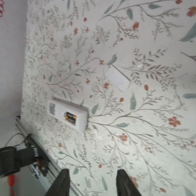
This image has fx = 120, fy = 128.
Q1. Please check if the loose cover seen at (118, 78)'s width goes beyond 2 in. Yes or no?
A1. no

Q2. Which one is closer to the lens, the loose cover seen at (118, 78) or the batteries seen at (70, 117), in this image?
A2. the loose cover

